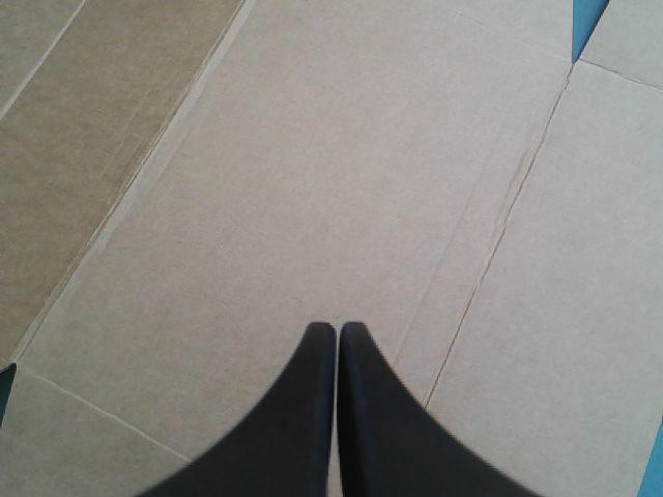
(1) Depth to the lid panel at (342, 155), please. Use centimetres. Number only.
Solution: 28
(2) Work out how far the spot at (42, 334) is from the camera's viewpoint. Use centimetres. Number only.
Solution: 26
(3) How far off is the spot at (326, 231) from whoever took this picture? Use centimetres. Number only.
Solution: 27
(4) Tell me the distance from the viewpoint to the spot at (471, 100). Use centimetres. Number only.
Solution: 28
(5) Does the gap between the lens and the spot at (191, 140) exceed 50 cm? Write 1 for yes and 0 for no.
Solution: 0
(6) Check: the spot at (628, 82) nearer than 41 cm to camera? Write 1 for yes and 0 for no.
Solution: 1
